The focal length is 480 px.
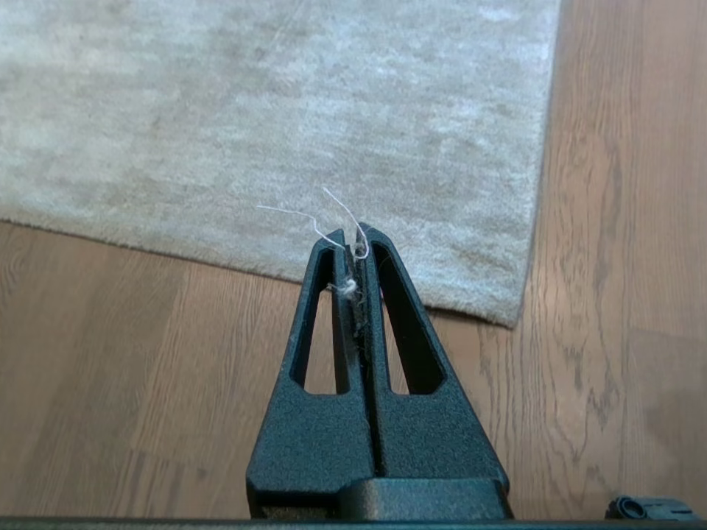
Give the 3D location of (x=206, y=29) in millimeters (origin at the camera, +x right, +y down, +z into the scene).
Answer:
(-267, -426, 844)

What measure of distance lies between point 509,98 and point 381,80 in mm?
211

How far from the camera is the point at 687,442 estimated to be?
64.1 centimetres

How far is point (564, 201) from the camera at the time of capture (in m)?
0.751

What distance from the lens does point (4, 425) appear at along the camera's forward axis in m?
0.630

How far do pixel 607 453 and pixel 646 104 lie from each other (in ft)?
1.793

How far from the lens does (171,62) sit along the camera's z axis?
0.821 m

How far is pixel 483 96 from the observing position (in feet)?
2.635

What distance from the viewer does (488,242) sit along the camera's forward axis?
71.8cm

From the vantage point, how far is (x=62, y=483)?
0.608 metres

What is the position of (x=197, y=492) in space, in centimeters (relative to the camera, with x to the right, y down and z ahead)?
(-20.7, 30.3, 60.9)

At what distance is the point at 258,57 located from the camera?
0.825m

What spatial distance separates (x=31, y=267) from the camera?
27.46 inches

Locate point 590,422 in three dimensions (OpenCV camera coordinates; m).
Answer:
(0.308, 0.208, 0.648)

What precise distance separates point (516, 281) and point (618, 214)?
7.67 inches

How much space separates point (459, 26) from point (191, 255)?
1.976 feet

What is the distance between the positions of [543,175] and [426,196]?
18.6 cm

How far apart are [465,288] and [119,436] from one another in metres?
0.527
